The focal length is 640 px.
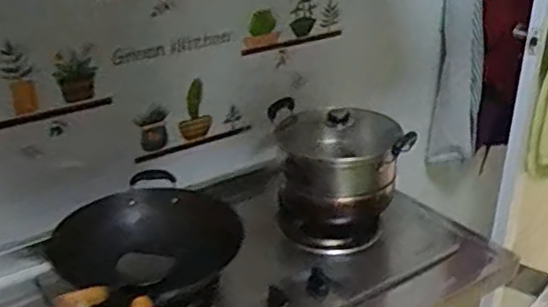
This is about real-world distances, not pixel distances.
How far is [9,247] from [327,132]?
0.624 m

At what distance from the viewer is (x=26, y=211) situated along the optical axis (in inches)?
48.44

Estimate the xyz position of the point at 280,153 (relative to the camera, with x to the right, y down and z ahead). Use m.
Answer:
(0.012, 0.000, 1.320)

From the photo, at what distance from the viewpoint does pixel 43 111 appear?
1.085 meters

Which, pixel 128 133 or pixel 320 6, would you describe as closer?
pixel 128 133

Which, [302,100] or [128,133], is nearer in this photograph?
[128,133]

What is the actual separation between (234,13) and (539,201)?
49.70 inches

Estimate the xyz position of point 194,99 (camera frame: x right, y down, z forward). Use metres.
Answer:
(-0.157, -0.107, 1.263)

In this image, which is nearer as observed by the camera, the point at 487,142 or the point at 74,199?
the point at 74,199

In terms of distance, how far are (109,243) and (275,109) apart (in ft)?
1.321

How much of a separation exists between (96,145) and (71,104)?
0.107 meters

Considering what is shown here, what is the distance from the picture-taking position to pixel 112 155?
47.30 inches

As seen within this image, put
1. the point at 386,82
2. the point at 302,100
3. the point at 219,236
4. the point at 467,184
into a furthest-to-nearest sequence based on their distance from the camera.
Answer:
the point at 467,184
the point at 386,82
the point at 302,100
the point at 219,236

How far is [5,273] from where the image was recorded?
1.126 m

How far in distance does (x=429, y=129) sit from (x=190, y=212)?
81.1cm

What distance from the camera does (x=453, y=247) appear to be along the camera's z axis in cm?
124.8

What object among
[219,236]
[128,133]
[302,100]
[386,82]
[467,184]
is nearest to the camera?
[219,236]

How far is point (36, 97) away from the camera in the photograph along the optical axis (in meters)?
1.055

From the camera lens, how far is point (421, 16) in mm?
1565

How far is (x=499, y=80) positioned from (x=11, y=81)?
1.191m

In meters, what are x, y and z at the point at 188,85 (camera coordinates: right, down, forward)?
(-0.166, -0.133, 1.246)

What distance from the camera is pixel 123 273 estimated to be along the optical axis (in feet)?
3.500

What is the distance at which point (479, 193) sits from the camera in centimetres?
189.9
